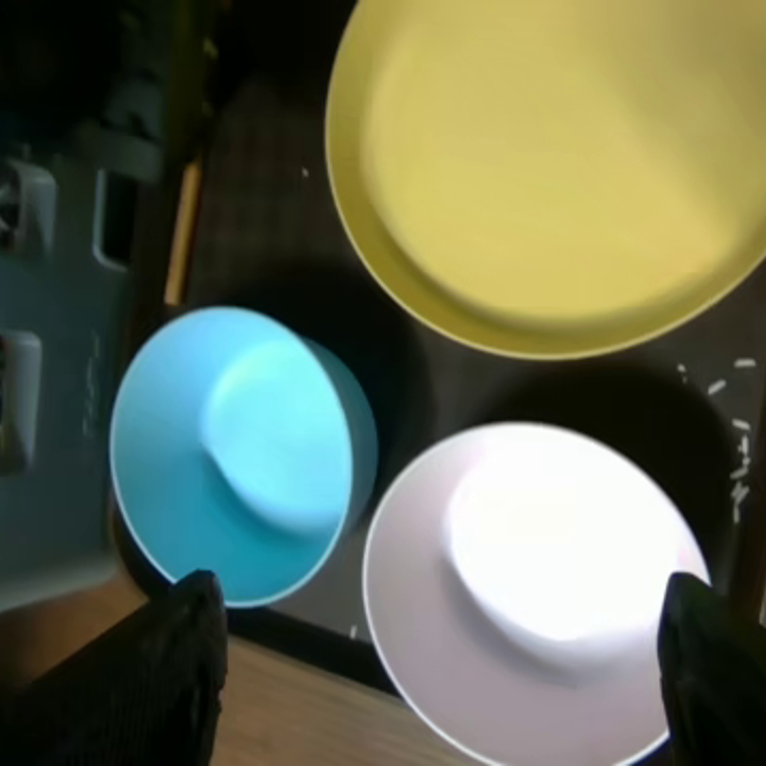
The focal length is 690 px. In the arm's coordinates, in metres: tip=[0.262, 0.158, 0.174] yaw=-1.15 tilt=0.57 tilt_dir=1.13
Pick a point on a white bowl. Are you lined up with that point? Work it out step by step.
White bowl: at (533, 541)
Going straight down, the gripper lands at: (610, 476)
Error right in the picture ~ -0.032 m
Error up in the picture ~ -0.030 m
Picture right, in the arm's axes = (cos(yaw), sin(yaw)) = (cos(-1.15), sin(-1.15)) = (0.408, -0.913)
Picture up, in the arm's axes = (-sin(yaw), cos(yaw)) = (0.913, 0.408)
Move = error right * picture right + error up * picture up = -0.032 * (0.408, -0.913) + (-0.030) * (0.913, 0.408) = (-0.040, 0.017) m
Target = tip + move = (0.262, 0.158) + (-0.040, 0.017) = (0.222, 0.175) m
Distance to move = sqrt((-0.040)**2 + 0.017**2) = 0.043 m
Lined up (within 0.02 m)? 0.043 >= 0.02, so no
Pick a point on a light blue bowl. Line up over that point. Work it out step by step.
Light blue bowl: at (243, 439)
Going straight down, the gripper lands at: (610, 476)
Error right in the picture ~ -0.172 m
Error up in the picture ~ 0.004 m
Picture right, in the arm's axes = (cos(yaw), sin(yaw)) = (cos(-1.15), sin(-1.15)) = (0.408, -0.913)
Picture up, in the arm's axes = (-sin(yaw), cos(yaw)) = (0.913, 0.408)
Move = error right * picture right + error up * picture up = -0.172 * (0.408, -0.913) + 0.004 * (0.913, 0.408) = (-0.067, 0.159) m
Target = tip + move = (0.262, 0.158) + (-0.067, 0.159) = (0.195, 0.317) m
Distance to move = sqrt((-0.067)**2 + 0.159**2) = 0.173 m
Lined up before the move (within 0.02 m)? 0.173 >= 0.02, so no
